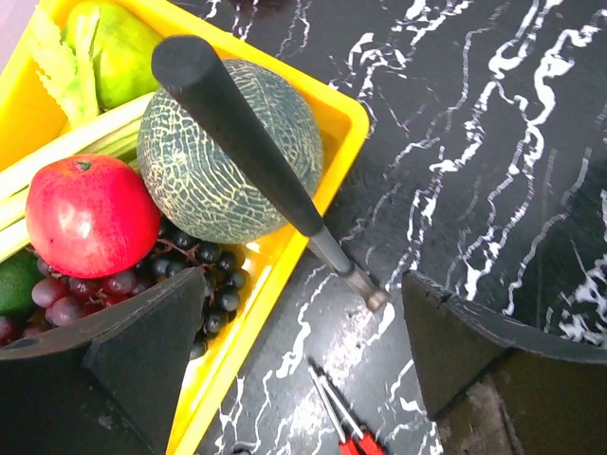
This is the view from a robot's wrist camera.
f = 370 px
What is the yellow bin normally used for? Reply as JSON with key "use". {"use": "holding and carrying items"}
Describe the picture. A yellow bin holding a netted melon, a round red fruit, grapes and green vegetables sits on a black surface with white veins, with a dark rod and red-handled tools also in view.
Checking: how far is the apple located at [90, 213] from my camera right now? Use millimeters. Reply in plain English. Roughly 213 millimeters.
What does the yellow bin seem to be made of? Plastic
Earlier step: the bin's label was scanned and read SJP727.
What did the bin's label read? SJP727
